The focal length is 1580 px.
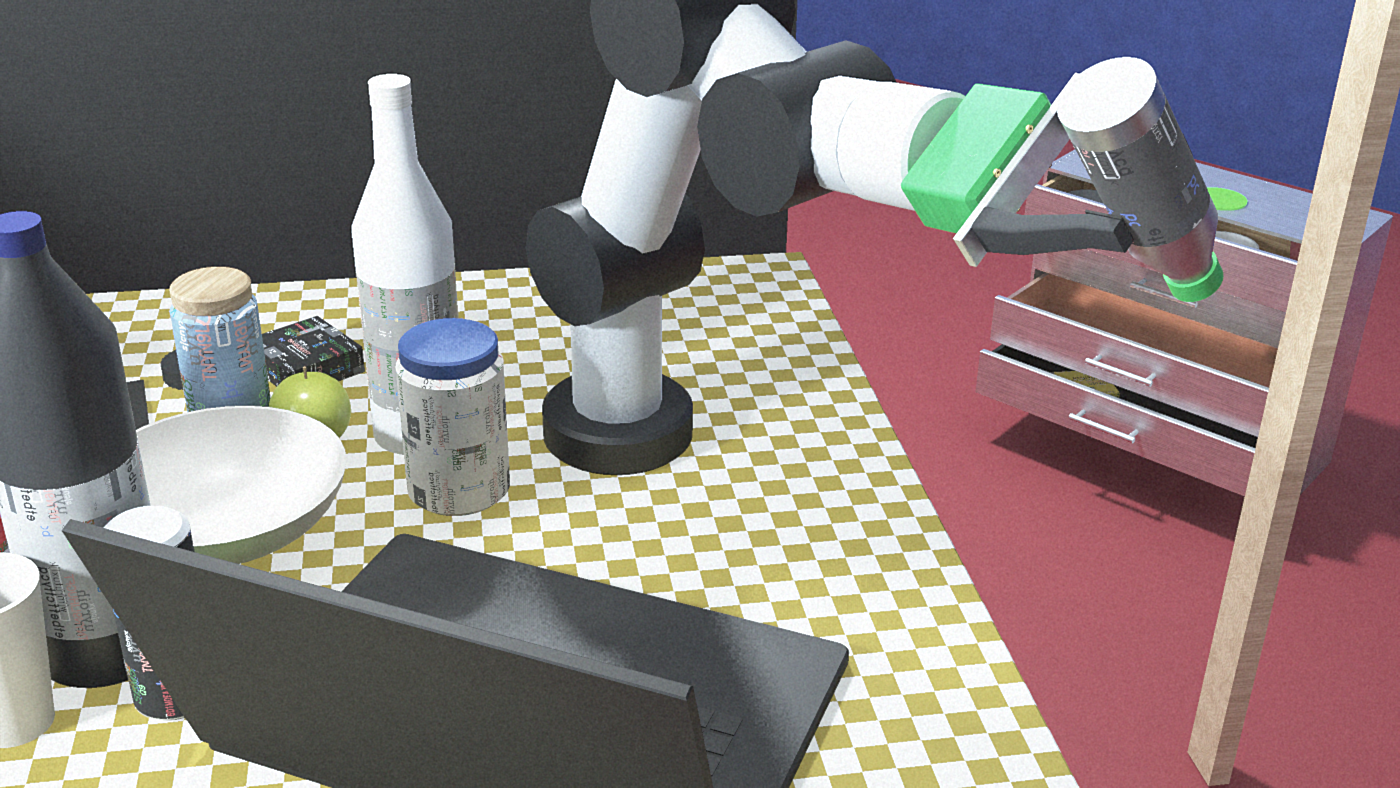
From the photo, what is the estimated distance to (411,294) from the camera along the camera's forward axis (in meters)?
1.208

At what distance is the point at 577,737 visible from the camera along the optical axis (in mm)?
783

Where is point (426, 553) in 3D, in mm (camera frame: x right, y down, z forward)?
(-198, 115, 1144)

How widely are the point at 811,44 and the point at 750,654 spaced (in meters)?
4.078

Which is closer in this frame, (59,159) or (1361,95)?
(59,159)

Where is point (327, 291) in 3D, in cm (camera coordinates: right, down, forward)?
(-36.1, -9.9, 153.2)

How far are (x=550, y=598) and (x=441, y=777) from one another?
0.762ft

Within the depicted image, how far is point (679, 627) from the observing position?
1.075 meters

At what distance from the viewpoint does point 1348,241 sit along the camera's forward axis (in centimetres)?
178.0

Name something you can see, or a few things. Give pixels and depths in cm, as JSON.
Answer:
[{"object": "bowl", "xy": [242, 476], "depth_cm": 123.4}, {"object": "laptop", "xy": [462, 684], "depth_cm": 78.5}]

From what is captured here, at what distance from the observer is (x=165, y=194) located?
160.4 cm

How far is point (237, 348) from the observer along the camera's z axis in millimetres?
1230

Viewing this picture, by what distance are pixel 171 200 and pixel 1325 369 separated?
4.298 ft

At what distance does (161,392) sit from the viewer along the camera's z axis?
1361 mm

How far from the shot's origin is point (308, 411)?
1.248 meters

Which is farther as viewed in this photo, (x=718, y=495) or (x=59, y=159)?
(x=59, y=159)

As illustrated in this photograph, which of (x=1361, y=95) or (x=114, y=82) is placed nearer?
(x=114, y=82)

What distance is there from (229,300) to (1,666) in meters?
0.359
